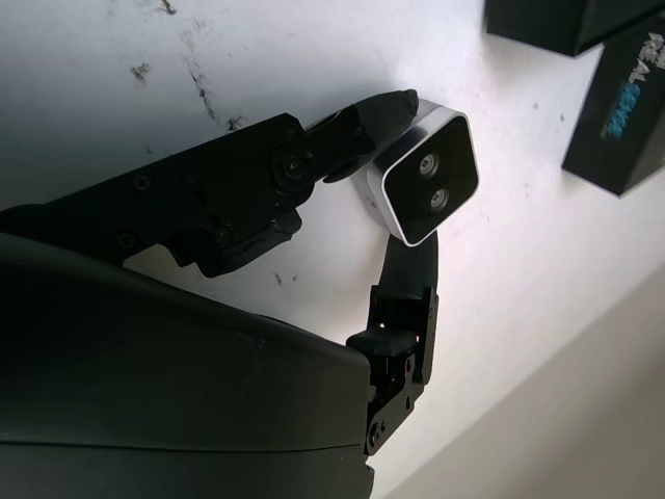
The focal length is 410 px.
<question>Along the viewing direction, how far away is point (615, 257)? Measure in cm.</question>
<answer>45.3 centimetres</answer>
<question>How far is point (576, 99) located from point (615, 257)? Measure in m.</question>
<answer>0.310 metres</answer>
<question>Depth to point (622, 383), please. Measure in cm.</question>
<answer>62.7 centimetres</answer>
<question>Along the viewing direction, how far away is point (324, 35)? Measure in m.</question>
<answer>0.121 metres</answer>
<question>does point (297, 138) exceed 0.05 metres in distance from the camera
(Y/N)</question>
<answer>Y</answer>
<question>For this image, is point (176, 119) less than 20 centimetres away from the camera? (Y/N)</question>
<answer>Y</answer>
